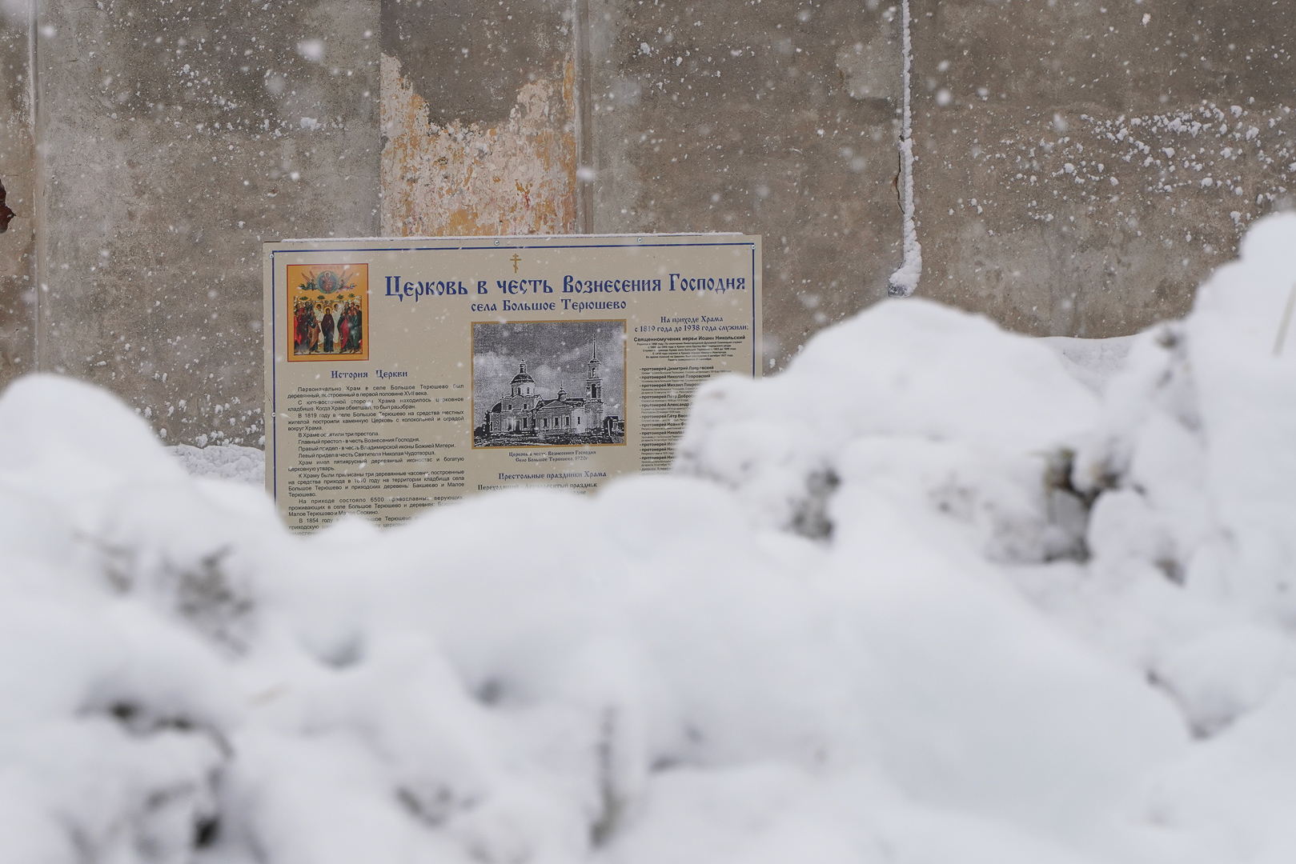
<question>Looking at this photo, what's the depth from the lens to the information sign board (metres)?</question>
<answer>In this image, the depth of the information sign board is roughly 2.22 m.</answer>
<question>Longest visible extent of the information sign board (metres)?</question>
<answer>The physical length of the information sign board comes to roughly 1.23 m.</answer>
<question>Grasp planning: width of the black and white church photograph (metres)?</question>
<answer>For the black and white church photograph, the width is 0.37 m.</answer>
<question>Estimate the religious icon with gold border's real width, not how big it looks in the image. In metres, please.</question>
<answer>Measured across, the religious icon with gold border comes to 0.20 m.</answer>
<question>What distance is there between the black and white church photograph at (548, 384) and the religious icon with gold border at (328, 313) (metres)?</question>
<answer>In the real scene, the black and white church photograph at (548, 384) and the religious icon with gold border at (328, 313) are separated by 0.57 m, point to point.</answer>
